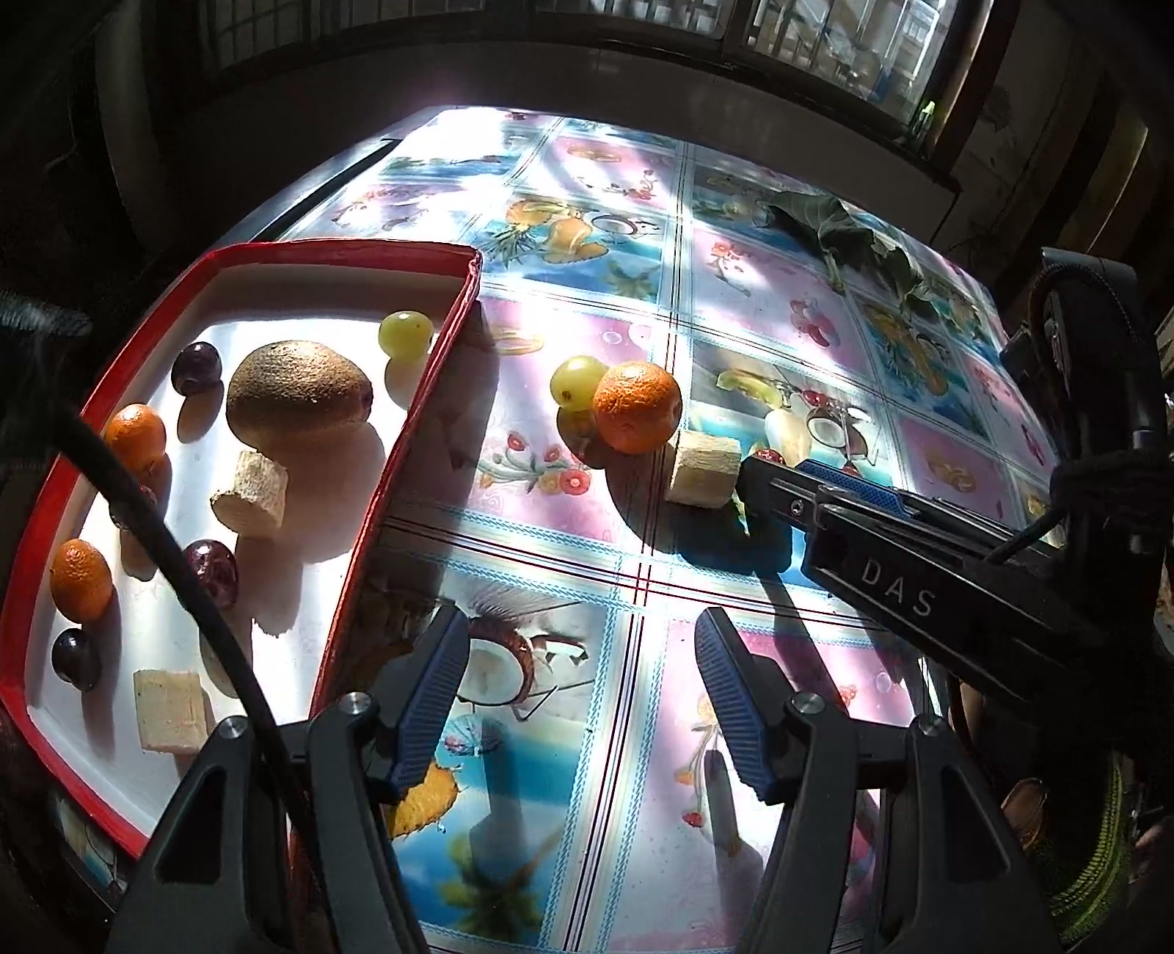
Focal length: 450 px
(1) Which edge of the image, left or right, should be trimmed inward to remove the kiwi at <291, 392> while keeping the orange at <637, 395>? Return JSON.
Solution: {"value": "left"}
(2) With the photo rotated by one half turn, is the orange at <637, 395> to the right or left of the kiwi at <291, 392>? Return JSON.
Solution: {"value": "left"}
